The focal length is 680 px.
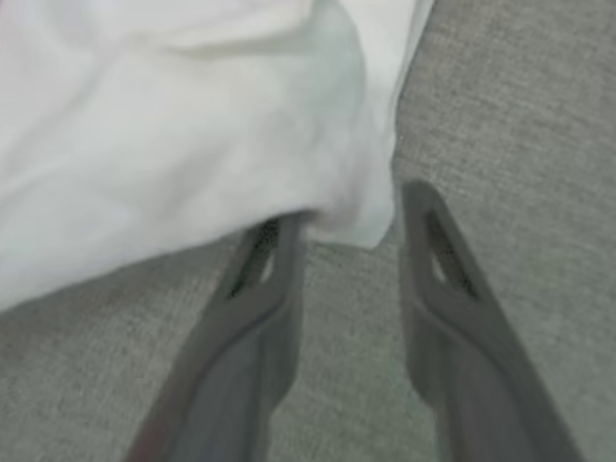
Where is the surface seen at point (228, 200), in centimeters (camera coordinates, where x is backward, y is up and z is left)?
(-11.0, 0.5, 1.3)

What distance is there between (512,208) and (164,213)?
0.070m

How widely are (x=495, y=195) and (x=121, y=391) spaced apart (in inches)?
3.26

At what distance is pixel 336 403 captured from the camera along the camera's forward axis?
13.5 centimetres

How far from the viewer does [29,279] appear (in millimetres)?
116

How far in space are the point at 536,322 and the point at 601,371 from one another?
0.016m

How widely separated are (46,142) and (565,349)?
0.105 meters

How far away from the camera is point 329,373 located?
135 mm

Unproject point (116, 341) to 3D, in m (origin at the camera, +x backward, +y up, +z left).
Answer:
(-0.134, -0.021, 0.037)

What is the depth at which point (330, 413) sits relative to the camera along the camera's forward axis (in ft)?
0.443

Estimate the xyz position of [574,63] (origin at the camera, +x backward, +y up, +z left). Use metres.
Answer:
(-0.139, 0.036, -0.057)

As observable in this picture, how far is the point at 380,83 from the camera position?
12.8 centimetres

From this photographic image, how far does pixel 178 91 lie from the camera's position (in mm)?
111

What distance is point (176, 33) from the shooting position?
0.116 m

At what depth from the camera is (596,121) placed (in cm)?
13.8

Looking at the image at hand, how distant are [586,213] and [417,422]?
2.14 inches

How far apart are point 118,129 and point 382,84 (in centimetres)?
5.0

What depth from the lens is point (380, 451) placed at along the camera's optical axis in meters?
0.134
